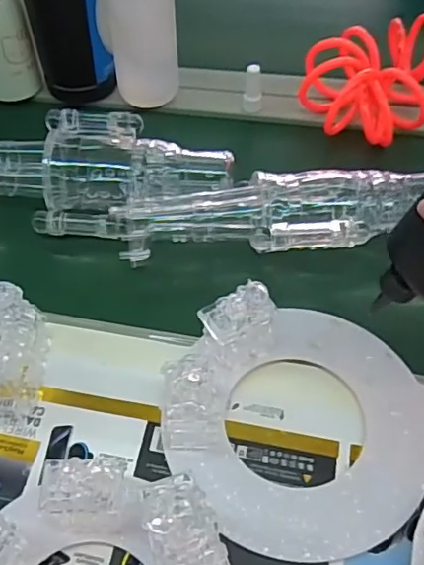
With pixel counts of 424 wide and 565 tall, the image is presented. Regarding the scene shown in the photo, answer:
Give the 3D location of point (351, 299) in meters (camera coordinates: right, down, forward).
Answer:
(0.132, 0.017, 0.547)

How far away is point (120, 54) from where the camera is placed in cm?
63.2

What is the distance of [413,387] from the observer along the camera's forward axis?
0.43 m

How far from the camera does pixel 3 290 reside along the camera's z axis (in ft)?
1.34

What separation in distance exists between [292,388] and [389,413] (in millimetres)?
73

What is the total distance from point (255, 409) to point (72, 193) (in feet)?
0.94

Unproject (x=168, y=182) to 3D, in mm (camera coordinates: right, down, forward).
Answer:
(-41, -92, 530)

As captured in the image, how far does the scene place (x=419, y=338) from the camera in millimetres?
517

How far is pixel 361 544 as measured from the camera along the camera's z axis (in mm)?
374

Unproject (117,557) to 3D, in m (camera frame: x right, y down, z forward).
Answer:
(-0.064, 0.188, 0.371)

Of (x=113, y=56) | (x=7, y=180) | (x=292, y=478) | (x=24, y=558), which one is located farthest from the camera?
(x=113, y=56)

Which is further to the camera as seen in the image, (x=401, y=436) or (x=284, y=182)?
(x=284, y=182)

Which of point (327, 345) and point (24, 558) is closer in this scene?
point (24, 558)

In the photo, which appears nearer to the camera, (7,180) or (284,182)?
(284,182)

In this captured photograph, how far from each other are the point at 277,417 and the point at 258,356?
0.05 meters

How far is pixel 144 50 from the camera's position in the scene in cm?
62.8

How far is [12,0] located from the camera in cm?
61.3

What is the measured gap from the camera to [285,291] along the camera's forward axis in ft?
1.88

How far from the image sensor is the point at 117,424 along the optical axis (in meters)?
0.43

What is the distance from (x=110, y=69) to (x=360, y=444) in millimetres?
483

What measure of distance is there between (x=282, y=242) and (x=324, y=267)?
95 millimetres

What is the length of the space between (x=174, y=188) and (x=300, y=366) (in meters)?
0.20

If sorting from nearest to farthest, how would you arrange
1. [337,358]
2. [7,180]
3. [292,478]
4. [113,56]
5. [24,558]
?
[24,558] → [292,478] → [337,358] → [7,180] → [113,56]
